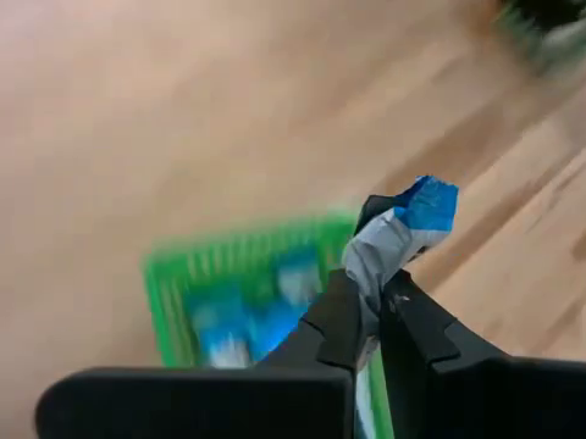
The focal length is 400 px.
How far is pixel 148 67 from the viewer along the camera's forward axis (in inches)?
10.32

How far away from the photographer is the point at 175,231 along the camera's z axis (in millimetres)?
250

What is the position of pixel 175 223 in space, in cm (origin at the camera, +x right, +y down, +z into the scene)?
(-7.2, 0.3, 25.1)

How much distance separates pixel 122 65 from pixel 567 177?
1.175 ft

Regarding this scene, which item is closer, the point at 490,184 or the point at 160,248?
the point at 160,248

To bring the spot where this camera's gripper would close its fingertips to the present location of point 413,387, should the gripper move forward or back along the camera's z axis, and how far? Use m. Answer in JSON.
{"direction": "back", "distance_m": 0.043}

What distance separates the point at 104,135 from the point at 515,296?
0.31 meters

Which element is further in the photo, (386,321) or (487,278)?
(487,278)

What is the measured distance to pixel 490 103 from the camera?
12.50 inches

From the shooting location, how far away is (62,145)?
0.24 metres

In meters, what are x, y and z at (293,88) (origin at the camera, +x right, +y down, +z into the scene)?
(0.001, -0.093, 0.281)

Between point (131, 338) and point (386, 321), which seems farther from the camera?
point (131, 338)

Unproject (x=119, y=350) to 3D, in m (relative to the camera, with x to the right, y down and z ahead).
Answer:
(-0.099, 0.075, 0.234)

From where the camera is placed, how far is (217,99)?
268 millimetres

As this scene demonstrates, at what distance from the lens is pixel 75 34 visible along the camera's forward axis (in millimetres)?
255

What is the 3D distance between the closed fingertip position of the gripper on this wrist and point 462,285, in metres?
0.21

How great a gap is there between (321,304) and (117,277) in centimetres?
19.2

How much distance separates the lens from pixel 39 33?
25.1 cm

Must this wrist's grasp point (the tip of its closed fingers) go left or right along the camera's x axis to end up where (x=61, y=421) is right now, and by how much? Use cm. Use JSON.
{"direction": "left", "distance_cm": 4.1}

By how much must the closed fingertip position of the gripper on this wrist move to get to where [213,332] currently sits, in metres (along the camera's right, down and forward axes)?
(-0.061, 0.038, 0.100)

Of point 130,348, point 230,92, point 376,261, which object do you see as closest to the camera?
point 376,261

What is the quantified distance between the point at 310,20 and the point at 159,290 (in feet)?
0.72

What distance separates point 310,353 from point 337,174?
0.737 feet

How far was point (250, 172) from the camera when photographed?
26.6 cm

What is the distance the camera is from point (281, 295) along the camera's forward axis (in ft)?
0.78

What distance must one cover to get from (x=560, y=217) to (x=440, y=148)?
5.01 inches

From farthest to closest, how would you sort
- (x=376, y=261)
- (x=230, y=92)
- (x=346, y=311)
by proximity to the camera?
(x=230, y=92), (x=376, y=261), (x=346, y=311)
